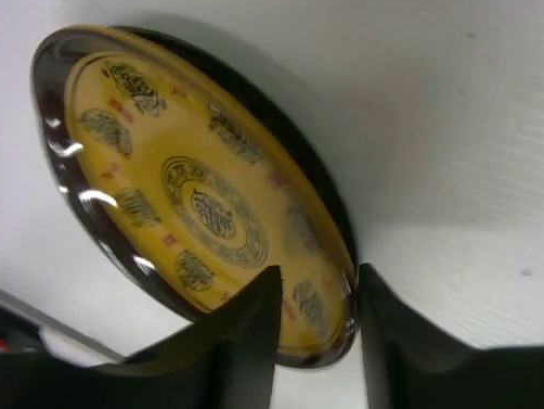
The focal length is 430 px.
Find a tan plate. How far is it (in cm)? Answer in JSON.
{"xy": [192, 196], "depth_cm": 17.0}
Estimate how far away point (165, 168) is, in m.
0.166
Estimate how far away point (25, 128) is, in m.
0.213
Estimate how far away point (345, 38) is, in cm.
12.5
